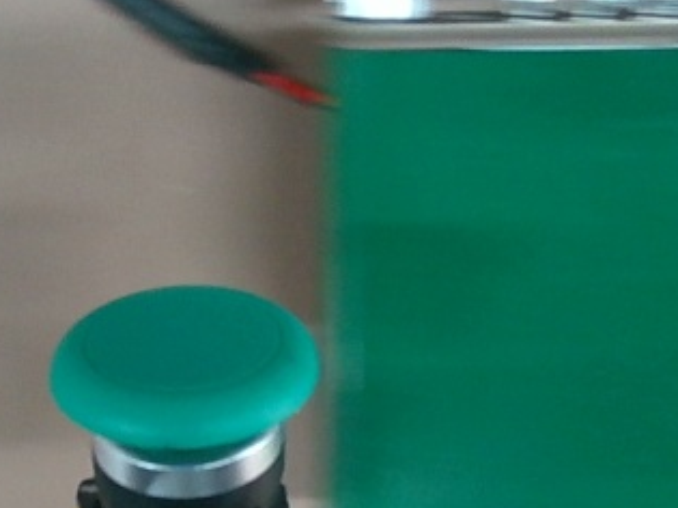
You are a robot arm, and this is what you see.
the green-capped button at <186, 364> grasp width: 3.9 cm
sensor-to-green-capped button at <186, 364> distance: 12.0 cm
